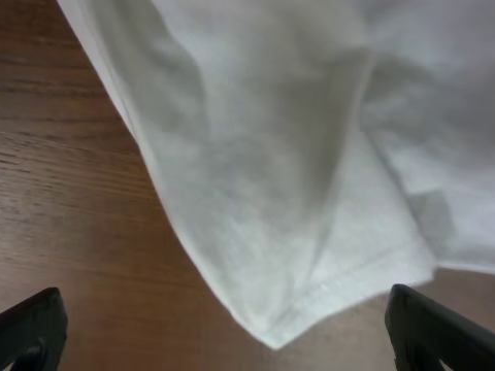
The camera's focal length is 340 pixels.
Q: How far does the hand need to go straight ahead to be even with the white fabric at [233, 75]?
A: 5 centimeters.
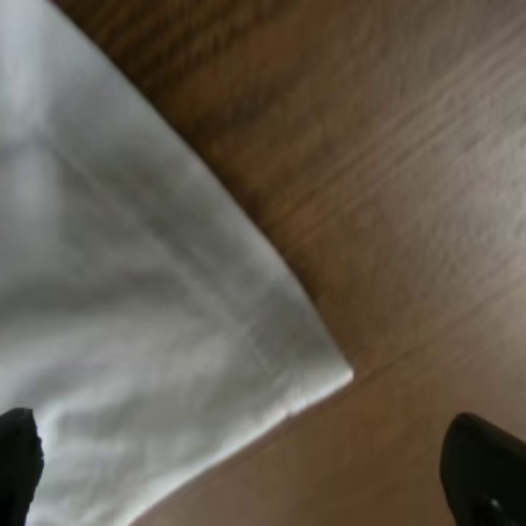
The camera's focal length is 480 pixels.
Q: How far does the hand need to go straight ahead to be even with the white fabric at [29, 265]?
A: 3 centimeters.
